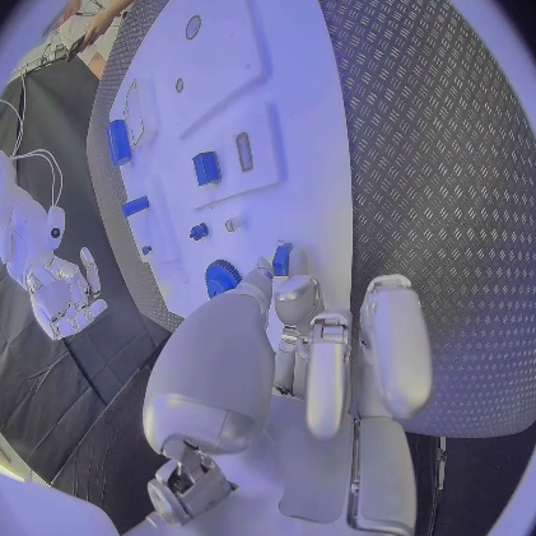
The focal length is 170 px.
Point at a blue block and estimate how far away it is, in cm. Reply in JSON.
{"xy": [205, 164], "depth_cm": 12.5}
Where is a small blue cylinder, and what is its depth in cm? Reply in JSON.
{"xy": [133, 206], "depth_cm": 18.7}
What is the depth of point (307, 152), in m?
0.10
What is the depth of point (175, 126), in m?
0.14
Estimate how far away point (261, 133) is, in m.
0.10
